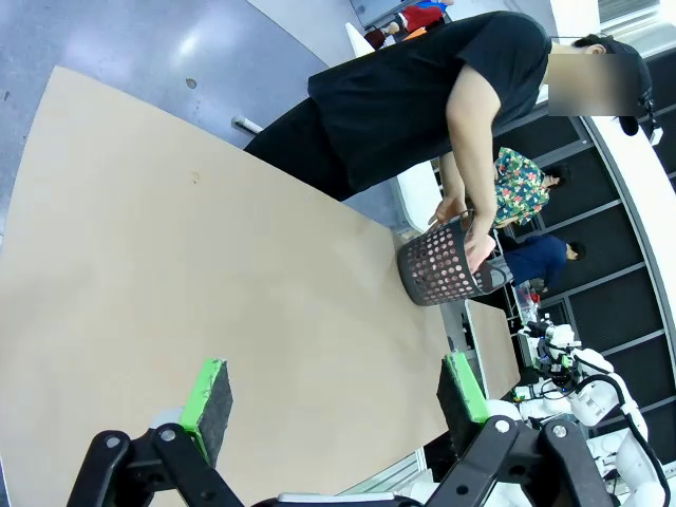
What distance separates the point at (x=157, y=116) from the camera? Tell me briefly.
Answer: Relative to the camera, the point at (x=157, y=116) sits at a depth of 49.7 centimeters.
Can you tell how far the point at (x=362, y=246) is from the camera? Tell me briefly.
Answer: The point at (x=362, y=246) is at a depth of 91.1 centimeters.
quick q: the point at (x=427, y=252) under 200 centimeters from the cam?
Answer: Yes.
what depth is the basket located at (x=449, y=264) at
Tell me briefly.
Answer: The basket located at (x=449, y=264) is at a depth of 95.3 centimeters.
